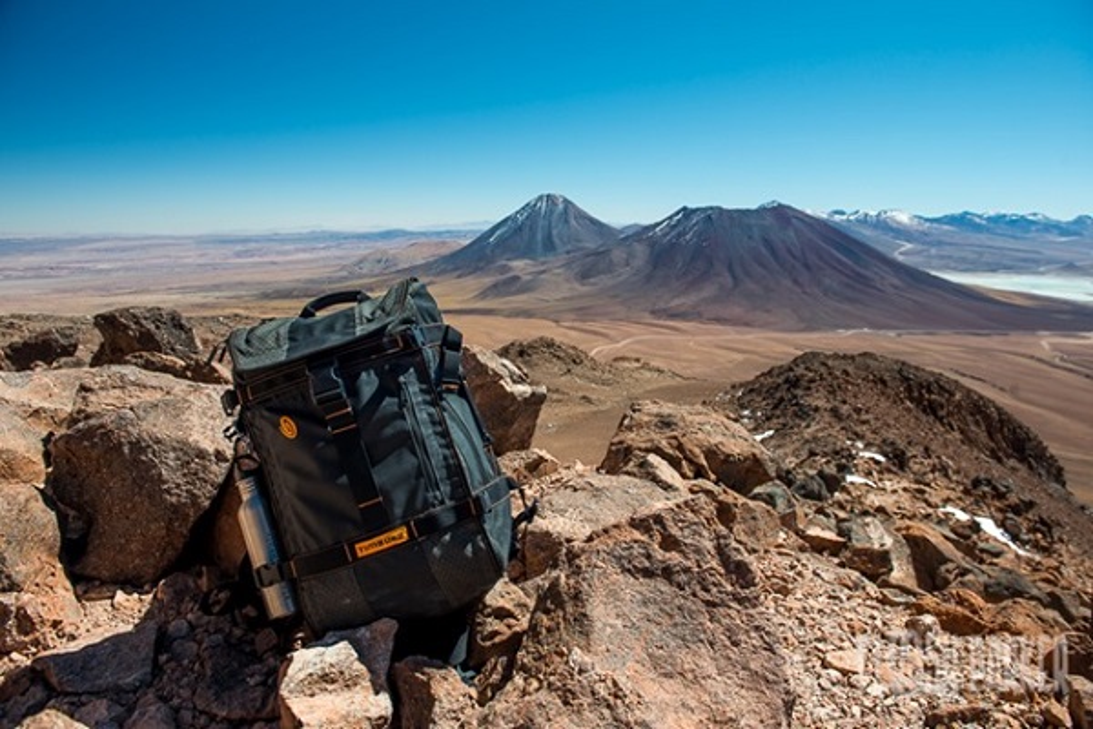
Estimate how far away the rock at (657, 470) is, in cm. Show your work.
Edge pixels: (623, 466), (687, 490)
True size ≈ 32.1 cm
Size in the image = √((687 − 623)² + (490 − 466)²) = 68 px
Focal length ≈ 680 px
Depth = focal length × true size / size in the image = 680 × 32.1 / 68 = 321.0 cm
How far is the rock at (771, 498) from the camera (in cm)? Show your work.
Edge pixels: (753, 488), (794, 511)
True size ≈ 26.3 cm
Size in the image = √((794 − 753)² + (511 − 488)²) = 47 px
Depth = focal length × true size / size in the image = 680 × 26.3 / 47 = 380.5 cm
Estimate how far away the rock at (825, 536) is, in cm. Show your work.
Edge pixels: (802, 523), (839, 552)
True size ≈ 22.7 cm
Size in the image = √((839 − 802)² + (552 − 523)²) = 47 px
Depth = focal length × true size / size in the image = 680 × 22.7 / 47 = 328.4 cm
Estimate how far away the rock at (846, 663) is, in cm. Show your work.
Edge pixels: (822, 662), (865, 661)
True size ≈ 12.3 cm
Size in the image = √((865 − 822)² + (662 − 661)²) = 43 px
Depth = focal length × true size / size in the image = 680 × 12.3 / 43 = 194.5 cm
